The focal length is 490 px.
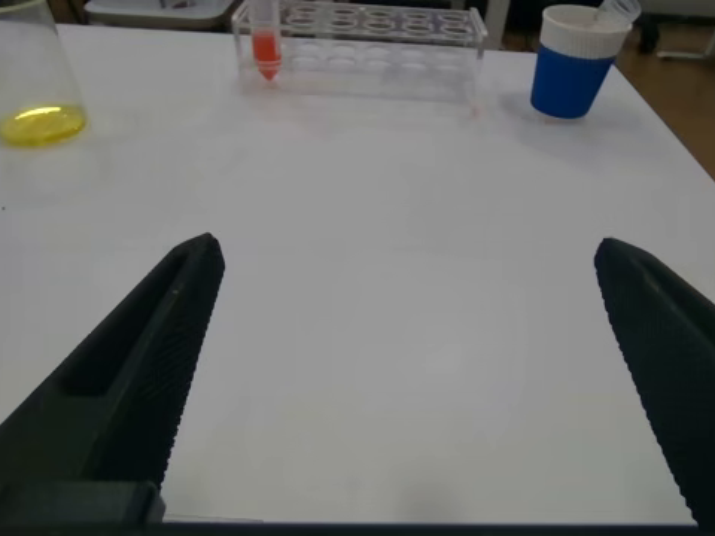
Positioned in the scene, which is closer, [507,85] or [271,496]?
[271,496]

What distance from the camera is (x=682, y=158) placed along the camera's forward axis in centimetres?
42.9

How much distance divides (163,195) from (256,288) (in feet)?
0.42

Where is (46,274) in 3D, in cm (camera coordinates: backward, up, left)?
(-31.0, -0.4, 19.6)

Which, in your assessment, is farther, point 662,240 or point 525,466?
point 662,240

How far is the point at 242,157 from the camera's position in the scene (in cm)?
41.9

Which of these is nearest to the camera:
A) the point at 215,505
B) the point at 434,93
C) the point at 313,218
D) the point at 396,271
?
the point at 215,505

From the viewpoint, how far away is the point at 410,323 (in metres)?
0.29

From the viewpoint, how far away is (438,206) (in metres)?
0.37

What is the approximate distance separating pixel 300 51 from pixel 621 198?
1.114ft

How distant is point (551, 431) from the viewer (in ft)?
0.79

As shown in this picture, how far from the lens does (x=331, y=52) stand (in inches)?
19.87

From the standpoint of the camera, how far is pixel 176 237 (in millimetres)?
339

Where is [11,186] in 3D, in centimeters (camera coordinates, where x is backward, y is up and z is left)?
(-37.8, 6.2, 26.6)

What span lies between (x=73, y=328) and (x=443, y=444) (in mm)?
215

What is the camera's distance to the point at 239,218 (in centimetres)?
35.7

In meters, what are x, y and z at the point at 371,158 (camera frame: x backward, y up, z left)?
(-0.422, 0.095, -0.013)

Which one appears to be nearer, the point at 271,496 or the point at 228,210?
the point at 271,496

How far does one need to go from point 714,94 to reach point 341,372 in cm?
289.1

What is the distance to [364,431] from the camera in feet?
0.78

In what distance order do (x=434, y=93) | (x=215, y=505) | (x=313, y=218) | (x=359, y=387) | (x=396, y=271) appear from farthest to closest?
1. (x=434, y=93)
2. (x=313, y=218)
3. (x=396, y=271)
4. (x=359, y=387)
5. (x=215, y=505)

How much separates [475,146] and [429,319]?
21.6 cm

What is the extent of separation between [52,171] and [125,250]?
128mm
